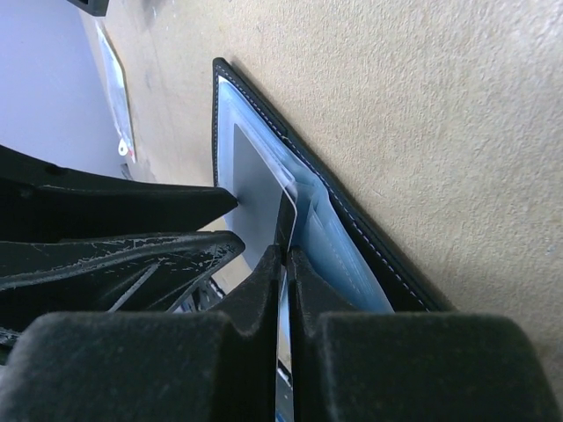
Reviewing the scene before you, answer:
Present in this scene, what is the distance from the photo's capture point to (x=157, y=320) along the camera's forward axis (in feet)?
0.111

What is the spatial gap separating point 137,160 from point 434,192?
487 millimetres

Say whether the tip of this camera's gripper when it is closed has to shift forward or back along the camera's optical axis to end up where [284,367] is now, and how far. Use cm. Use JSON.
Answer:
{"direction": "forward", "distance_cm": 9.1}

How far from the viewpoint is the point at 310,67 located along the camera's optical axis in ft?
0.367

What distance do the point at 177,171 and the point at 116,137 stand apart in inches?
15.92

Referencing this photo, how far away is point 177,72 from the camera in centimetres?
22.6

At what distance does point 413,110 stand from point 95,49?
1.887ft

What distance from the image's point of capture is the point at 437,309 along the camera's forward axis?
0.318ft

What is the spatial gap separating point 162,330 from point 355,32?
8.9 cm

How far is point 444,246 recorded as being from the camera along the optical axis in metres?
0.090

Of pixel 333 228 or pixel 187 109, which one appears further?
pixel 187 109

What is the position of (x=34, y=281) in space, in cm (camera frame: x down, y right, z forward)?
(2.3, -8.8, 11.9)

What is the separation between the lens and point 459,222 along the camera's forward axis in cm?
8.4

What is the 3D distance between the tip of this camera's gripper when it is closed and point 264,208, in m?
0.023

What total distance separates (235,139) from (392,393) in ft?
0.483

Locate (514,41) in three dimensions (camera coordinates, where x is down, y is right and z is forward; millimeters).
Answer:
(-32, 41, 62)

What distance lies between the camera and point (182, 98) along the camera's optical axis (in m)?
0.234

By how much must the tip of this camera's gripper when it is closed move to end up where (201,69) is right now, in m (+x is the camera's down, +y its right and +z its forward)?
(-0.096, -0.046, 0.039)

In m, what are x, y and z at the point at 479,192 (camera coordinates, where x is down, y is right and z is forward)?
(-0.005, 0.043, 0.077)

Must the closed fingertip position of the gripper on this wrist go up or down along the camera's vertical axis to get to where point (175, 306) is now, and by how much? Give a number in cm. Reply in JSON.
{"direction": "down", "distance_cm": 2.7}

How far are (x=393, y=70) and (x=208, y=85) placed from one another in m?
0.130

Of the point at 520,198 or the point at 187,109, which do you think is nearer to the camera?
the point at 520,198

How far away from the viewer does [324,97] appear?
0.365 ft

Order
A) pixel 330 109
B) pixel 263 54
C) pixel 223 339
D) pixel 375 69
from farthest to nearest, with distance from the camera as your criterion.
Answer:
pixel 263 54
pixel 330 109
pixel 375 69
pixel 223 339

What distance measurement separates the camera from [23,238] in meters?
0.124

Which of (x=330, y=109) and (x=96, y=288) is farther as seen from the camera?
(x=96, y=288)

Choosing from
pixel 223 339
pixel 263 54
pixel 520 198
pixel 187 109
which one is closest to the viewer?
pixel 223 339
